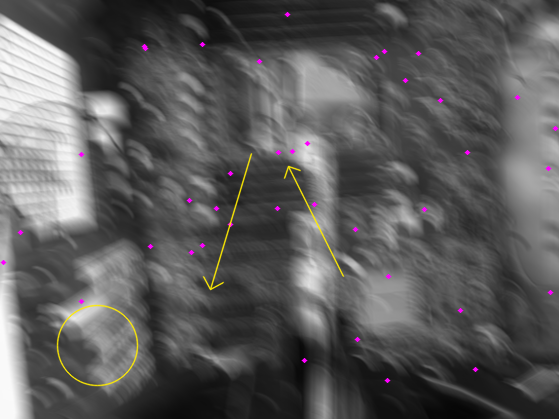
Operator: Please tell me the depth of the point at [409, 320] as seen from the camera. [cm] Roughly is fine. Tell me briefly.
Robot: 32 cm or so.
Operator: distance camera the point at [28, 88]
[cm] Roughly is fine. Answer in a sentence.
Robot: It's 22 cm away.
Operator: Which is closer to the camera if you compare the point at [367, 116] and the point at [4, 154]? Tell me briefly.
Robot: the point at [4, 154]
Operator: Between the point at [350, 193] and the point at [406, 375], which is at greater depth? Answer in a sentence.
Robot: The point at [350, 193] is deeper.
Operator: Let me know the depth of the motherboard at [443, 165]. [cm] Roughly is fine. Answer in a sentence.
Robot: It's 31 cm away.
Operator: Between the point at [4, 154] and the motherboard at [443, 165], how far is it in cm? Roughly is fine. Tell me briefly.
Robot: roughly 29 cm
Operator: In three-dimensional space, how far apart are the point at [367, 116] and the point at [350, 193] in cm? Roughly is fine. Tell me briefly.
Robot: approx 6 cm
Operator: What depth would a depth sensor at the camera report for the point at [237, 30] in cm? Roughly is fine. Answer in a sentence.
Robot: I'd say 30 cm.
